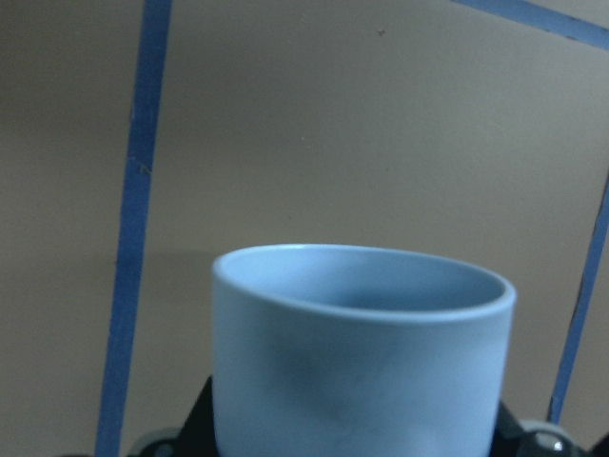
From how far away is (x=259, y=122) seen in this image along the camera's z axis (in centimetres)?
18.4

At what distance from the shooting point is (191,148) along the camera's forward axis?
179 millimetres

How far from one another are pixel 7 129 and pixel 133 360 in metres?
0.102

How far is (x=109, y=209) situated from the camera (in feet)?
0.573

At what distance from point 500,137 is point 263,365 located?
0.173m

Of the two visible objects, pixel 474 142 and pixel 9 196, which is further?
pixel 474 142

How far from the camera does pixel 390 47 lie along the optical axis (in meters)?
0.194

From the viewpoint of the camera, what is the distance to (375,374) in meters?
0.097

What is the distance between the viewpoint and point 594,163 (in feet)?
0.771

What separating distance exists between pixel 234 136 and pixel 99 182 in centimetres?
5.6

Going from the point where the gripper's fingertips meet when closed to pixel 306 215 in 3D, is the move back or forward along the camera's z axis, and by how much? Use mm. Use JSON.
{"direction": "forward", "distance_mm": 37}

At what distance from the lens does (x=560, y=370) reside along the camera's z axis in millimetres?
253

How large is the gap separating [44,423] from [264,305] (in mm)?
140

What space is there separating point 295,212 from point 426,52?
0.093m

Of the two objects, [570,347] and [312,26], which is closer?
[312,26]

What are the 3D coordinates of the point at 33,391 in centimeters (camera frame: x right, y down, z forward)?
(-11.0, 6.6, 17.8)

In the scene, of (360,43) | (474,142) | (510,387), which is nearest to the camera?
(360,43)

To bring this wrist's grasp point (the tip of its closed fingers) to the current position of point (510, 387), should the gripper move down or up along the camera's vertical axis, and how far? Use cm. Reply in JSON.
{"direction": "down", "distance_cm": 3.0}

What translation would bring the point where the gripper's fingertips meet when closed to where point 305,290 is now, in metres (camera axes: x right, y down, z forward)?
(-0.012, -0.035, 0.008)

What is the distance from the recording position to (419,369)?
0.101m

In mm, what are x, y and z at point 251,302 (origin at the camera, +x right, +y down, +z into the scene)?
(-13, 17, 106)

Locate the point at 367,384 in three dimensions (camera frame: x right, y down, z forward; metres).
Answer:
(0.014, 0.034, 0.097)

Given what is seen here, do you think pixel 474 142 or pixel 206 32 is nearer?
pixel 206 32

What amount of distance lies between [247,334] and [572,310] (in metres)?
0.218

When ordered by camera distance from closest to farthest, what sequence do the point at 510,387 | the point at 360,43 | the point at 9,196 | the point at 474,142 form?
the point at 9,196, the point at 360,43, the point at 474,142, the point at 510,387

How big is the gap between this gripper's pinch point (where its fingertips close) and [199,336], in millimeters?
68

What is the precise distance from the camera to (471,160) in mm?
215
